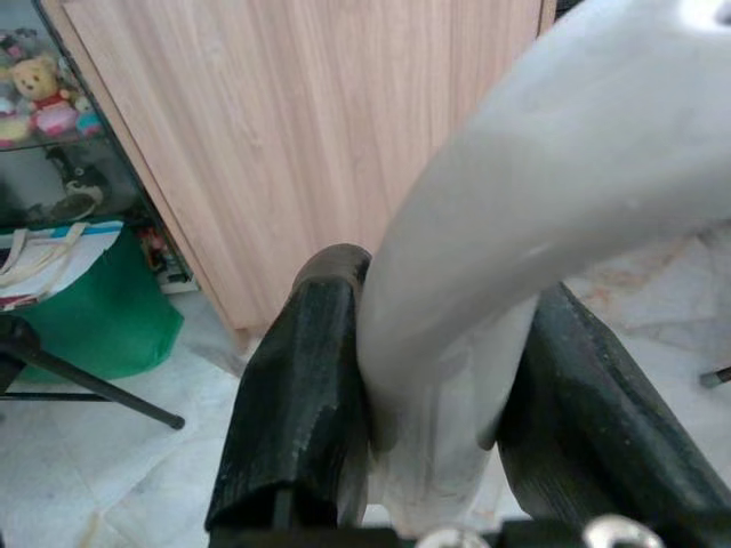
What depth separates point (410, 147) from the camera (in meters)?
0.67

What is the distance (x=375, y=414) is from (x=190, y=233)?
0.76m

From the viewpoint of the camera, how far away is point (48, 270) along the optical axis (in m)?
0.90

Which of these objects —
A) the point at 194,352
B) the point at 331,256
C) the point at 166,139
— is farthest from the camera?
the point at 194,352

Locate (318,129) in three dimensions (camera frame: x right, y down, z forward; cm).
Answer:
(-6.6, -19.0, 64.2)

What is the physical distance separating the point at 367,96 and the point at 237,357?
0.64 meters

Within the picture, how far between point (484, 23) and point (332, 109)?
0.701 ft

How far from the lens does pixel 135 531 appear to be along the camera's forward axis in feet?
2.55

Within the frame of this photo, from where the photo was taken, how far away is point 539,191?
2.38 inches

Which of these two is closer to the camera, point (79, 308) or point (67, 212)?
point (79, 308)

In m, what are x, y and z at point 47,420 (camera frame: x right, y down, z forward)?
(-0.657, 0.318, 0.956)

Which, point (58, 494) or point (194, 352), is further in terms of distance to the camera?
point (194, 352)

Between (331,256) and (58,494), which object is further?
(58,494)

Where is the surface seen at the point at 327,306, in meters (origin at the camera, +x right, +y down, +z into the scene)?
(-0.005, 0.006, 0.065)

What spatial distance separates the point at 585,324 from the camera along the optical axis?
0.218 feet

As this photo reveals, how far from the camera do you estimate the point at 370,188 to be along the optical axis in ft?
2.34

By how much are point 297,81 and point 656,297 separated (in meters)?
0.87

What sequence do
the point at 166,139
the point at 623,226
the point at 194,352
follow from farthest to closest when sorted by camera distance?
the point at 194,352 > the point at 166,139 > the point at 623,226

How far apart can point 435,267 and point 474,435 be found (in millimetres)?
26

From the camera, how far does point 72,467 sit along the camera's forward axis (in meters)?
0.87

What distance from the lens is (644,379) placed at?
66 millimetres

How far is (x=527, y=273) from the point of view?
0.07 metres

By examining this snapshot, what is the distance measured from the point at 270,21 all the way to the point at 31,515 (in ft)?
2.97
